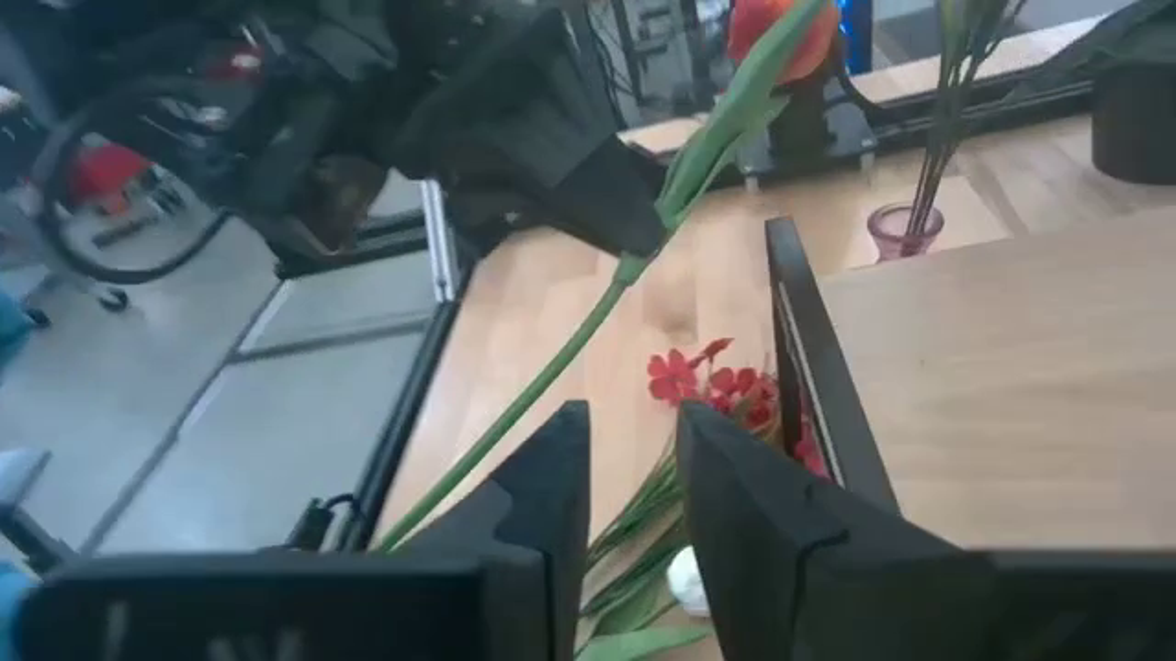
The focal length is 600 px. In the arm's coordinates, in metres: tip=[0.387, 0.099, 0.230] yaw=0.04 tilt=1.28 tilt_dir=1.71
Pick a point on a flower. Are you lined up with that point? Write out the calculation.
Flower: at (671, 373)
Going straight down, the gripper lands at: (724, 634)
Gap right in the image ≈ -0.017 m
Gap up in the image ≈ 0.237 m
Image right, in the arm's axes = (cos(yaw), sin(yaw)) = (cos(0.04), sin(0.04)) = (0.999, 0.040)
Image up, in the arm's axes = (-sin(yaw), cos(yaw)) = (-0.040, 0.999)
Move = gap right × image right + gap up × image up = -0.017 × (0.999, 0.040) + 0.237 × (-0.040, 0.999) = (-0.026, 0.236) m
New position = tip + move = (0.387, 0.099) + (-0.026, 0.236) = (0.361, 0.335) m
Length of the move = √((-0.026)² + 0.236²) = 0.237 m
Lined up (within 0.02 m)? 0.237 ≥ 0.02, so no
